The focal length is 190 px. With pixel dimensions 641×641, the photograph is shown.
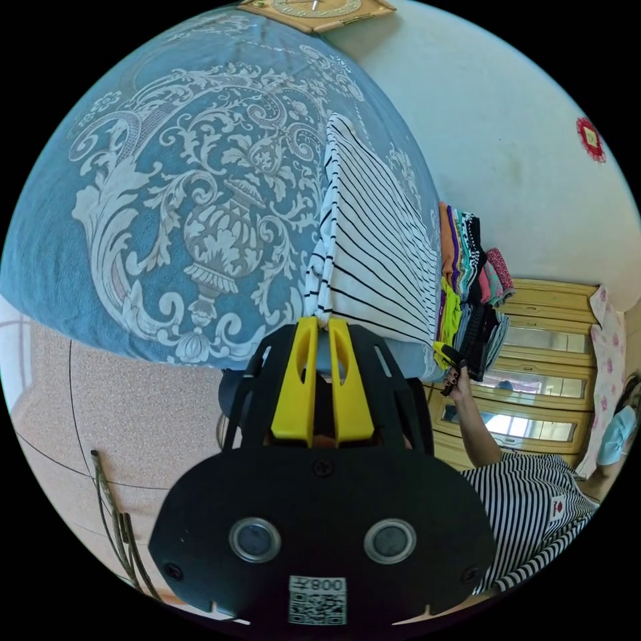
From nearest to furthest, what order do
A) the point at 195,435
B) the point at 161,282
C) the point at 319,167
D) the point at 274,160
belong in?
the point at 161,282, the point at 274,160, the point at 319,167, the point at 195,435

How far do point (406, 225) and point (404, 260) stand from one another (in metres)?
0.139

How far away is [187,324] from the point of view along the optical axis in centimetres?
14.7

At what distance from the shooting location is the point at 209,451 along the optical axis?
75.2 centimetres

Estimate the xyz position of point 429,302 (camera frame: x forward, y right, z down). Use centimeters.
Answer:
(72.2, 45.5, -10.2)

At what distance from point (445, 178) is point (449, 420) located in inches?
89.90

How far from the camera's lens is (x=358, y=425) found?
64mm

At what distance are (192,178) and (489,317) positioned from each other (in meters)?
1.757

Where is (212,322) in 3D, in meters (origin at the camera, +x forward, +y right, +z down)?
(0.162, -0.106, -0.004)

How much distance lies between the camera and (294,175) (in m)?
0.213

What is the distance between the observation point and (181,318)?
14.2 centimetres

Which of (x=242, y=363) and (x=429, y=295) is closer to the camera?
(x=242, y=363)

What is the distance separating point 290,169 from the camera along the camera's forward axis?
20.7 cm

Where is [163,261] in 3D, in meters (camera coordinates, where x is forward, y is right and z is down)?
(0.122, -0.138, -0.057)

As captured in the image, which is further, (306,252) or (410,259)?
(410,259)

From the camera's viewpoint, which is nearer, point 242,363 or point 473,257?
point 242,363

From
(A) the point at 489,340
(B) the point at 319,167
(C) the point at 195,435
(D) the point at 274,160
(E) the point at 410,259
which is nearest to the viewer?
(D) the point at 274,160

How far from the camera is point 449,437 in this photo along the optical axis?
5.282ft

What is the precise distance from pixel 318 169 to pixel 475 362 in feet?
5.131

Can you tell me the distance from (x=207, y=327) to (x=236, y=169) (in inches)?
7.14

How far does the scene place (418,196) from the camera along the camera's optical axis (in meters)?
0.637

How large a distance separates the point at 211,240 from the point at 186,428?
934mm

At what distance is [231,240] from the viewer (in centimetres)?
16.7
